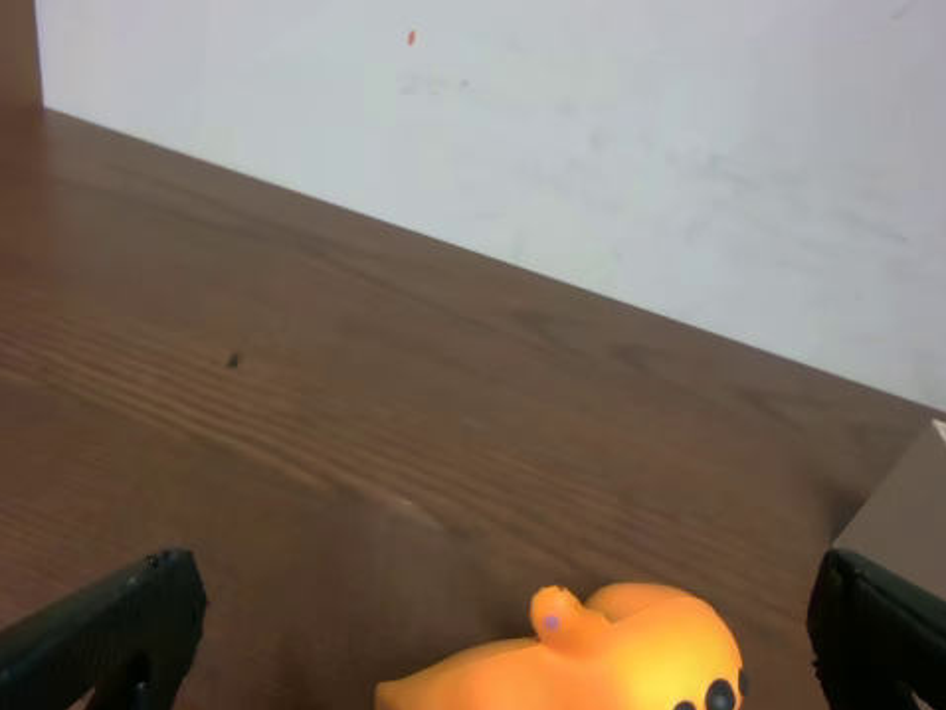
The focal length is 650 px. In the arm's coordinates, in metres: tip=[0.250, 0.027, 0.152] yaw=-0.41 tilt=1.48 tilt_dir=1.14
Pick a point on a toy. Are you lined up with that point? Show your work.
Toy: pixel (620, 653)
Going straight down, the gripper lands: below the image
Error right in the image ~ 0.071 m
Error up in the image ~ 0.064 m
Image right, in the arm's axes = (cos(yaw), sin(yaw)) = (cos(-0.41), sin(-0.41)) = (0.917, -0.399)
Image up, in the arm's axes = (-sin(yaw), cos(yaw)) = (0.399, 0.917)
Move = error right * image right + error up * image up = 0.071 * (0.917, -0.399) + 0.064 * (0.399, 0.917) = (0.091, 0.030) m
New position = tip + move = (0.250, 0.027) + (0.091, 0.030) = (0.341, 0.057) m
Length of the move = sqrt(0.091**2 + 0.030**2) = 0.096 m
Lined up (within 0.02 m)? 0.096 >= 0.02, so no
